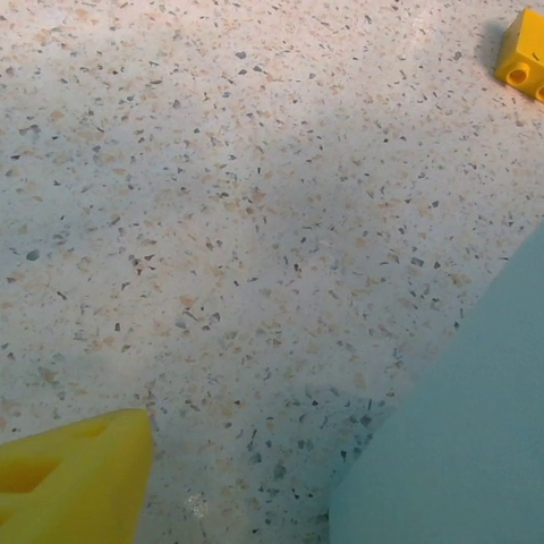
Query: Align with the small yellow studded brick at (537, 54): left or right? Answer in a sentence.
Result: Relative to my fingers, the small yellow studded brick at (537, 54) is on my right.
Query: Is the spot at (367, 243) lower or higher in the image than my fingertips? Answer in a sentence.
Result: The spot at (367, 243) is higher in the image.
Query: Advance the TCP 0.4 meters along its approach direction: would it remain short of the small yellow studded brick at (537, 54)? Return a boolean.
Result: False
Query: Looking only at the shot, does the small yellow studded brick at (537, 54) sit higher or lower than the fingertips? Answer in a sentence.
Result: The small yellow studded brick at (537, 54) is higher in the shot.
